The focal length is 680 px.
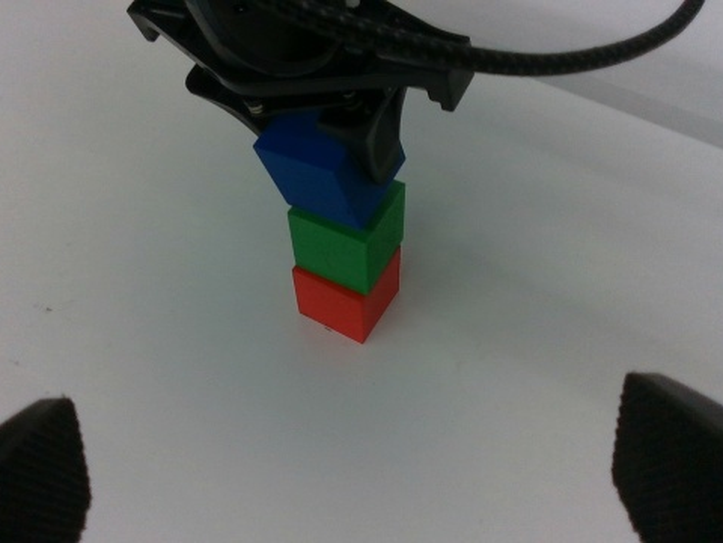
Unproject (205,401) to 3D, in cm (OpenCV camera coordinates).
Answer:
(-9.7, 8.1, 41.7)

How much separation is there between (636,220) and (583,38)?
216 millimetres

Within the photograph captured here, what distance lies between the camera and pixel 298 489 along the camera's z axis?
387 mm

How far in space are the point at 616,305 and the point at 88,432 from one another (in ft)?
1.137

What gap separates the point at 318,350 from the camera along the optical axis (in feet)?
1.440

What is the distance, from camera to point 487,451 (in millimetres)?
402

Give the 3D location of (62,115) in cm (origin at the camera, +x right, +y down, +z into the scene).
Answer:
(-25.2, -13.1, 56.1)

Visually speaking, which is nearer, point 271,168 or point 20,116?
point 271,168

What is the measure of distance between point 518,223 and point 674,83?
8.84 inches

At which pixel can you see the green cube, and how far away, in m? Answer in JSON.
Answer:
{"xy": [347, 239], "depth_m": 0.368}

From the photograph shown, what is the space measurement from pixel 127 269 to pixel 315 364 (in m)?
0.155

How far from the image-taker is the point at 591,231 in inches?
19.64

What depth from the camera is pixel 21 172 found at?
525mm

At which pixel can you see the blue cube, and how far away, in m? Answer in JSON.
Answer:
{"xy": [320, 172], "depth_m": 0.310}

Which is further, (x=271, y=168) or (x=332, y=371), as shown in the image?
(x=332, y=371)

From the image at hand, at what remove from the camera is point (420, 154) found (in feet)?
1.784

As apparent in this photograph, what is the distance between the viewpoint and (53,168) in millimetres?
528

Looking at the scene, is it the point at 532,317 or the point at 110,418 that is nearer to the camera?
the point at 110,418

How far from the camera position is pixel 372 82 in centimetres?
26.6
